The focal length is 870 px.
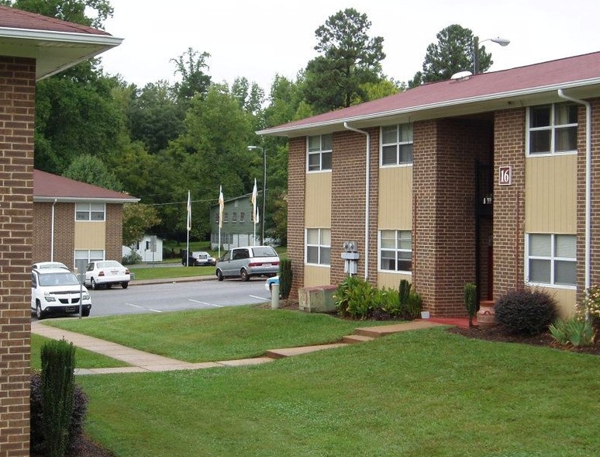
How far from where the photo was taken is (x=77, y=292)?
31999 mm

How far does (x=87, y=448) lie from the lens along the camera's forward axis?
35.1 ft

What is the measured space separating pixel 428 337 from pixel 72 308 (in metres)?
17.9

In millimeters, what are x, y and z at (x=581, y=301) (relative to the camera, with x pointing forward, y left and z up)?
(17361, -5683, -1470)

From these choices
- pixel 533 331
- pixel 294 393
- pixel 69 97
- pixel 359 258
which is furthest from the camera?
pixel 69 97

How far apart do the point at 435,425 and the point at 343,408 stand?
6.23 feet

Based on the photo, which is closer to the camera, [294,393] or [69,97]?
[294,393]

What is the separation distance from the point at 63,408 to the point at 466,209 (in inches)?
570

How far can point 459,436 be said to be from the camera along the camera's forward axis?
11.2 metres

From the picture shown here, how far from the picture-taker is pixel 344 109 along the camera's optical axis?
2809cm

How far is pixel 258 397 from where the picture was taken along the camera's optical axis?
47.0 ft

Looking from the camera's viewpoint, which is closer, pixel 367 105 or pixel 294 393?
pixel 294 393

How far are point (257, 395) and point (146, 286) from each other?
32.7 meters

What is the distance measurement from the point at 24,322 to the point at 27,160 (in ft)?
5.63

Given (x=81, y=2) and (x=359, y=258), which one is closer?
(x=359, y=258)

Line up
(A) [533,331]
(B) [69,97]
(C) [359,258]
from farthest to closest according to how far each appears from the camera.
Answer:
(B) [69,97] → (C) [359,258] → (A) [533,331]

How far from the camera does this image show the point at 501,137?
19.7 meters

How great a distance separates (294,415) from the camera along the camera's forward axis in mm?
12969

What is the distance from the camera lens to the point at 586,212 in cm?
1738

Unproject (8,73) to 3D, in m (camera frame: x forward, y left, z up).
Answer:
(9.25, 3.10, 1.65)

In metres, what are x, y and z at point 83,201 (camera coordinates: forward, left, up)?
(47.86, 11.92, 1.50)

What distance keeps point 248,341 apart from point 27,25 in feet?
43.6

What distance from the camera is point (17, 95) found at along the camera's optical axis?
30.3 feet
